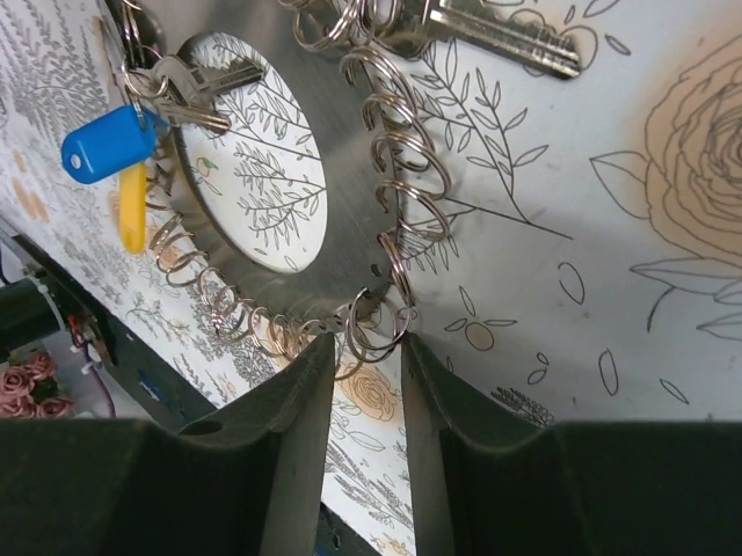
Input: Which way, right or left, would the blue tag @ (109, 144) travel in the picture if someone kicked it straight at the silver key @ (426, 22)?
Output: right
Input: If a rail moved the gripper sideways until it reached the blue tag @ (109, 144), would it carry the gripper left or right in the camera image?
Output: left
Input: Reading the image from its top edge downward, does the silver key @ (426, 22) come before the yellow tag @ (132, 178)?
Output: yes
Input: In a left-right flipped copy of this picture, which side would the yellow tag @ (132, 178) be on relative to the silver key @ (426, 22), right or left?
Output: right
Input: If the yellow tag @ (132, 178) slid straight away from the gripper, which way would it move across this image, left or right?
Output: left
